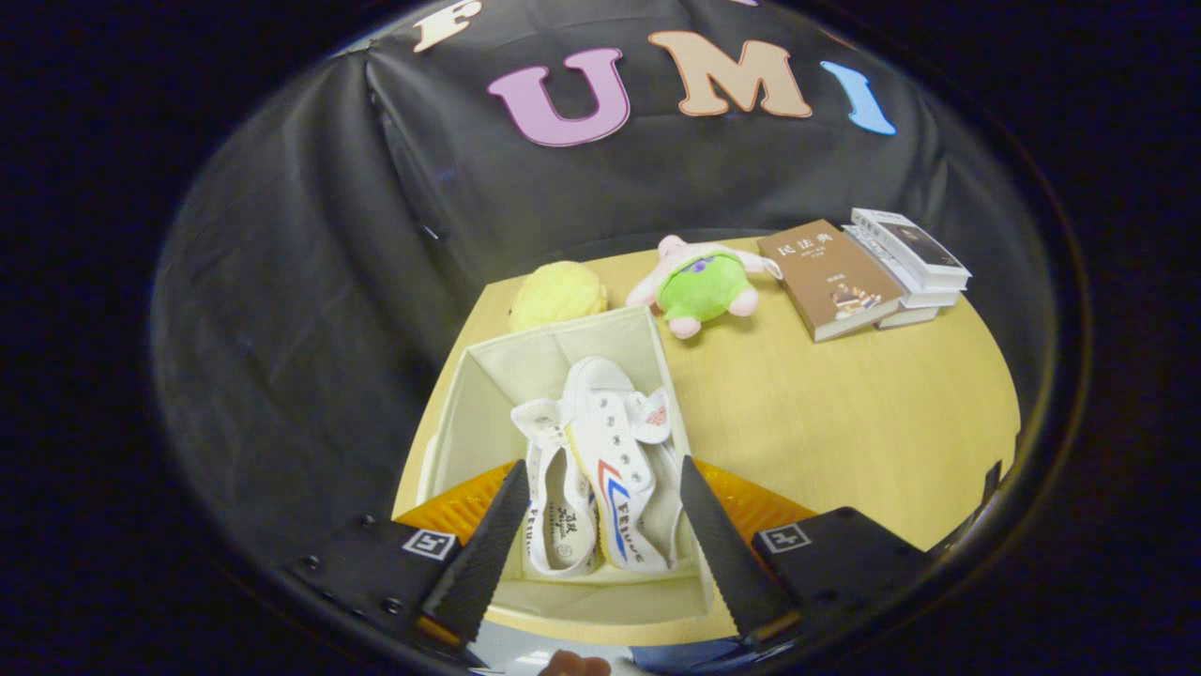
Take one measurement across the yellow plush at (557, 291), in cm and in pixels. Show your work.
True size ≈ 14.3 cm
Endpoints: (513, 301), (601, 282)
Size in pixels = sqrt((601 - 513)^2 + (301 - 282)^2) = 90 px
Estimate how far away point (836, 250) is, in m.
0.414
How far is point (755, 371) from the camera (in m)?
0.373
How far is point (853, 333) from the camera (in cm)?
36.3
